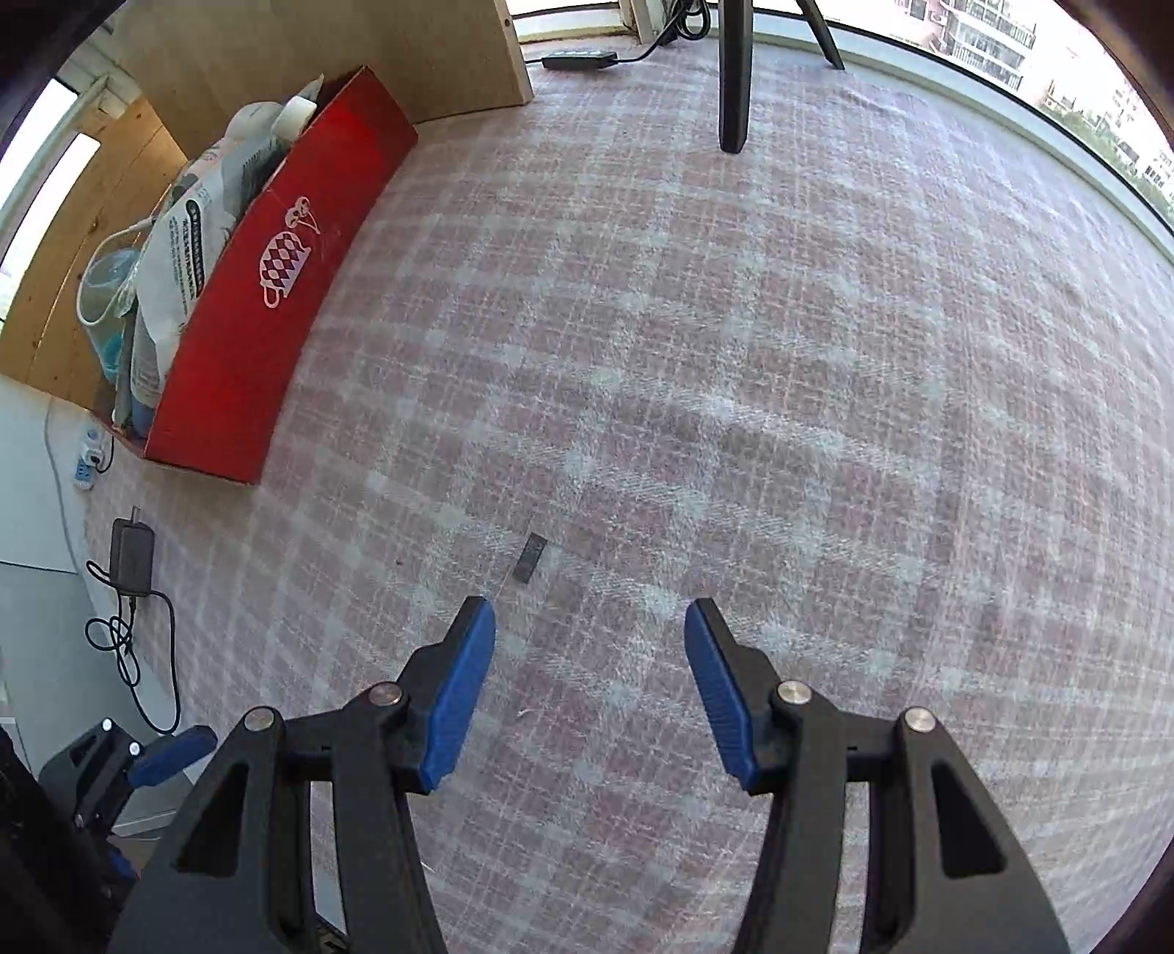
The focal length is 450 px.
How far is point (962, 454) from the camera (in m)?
0.14
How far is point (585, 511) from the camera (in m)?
0.18
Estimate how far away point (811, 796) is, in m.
0.05
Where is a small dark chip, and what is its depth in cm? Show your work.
Pixel: (529, 557)
Opposite edges: (518, 581), (539, 535)
Size in the image = sqrt((539 - 518)**2 + (581 - 535)**2) = 51 px
True size ~ 2.1 cm
Distance = focal length * true size / size in the image = 450 * 2.1 / 51 = 18.5 cm
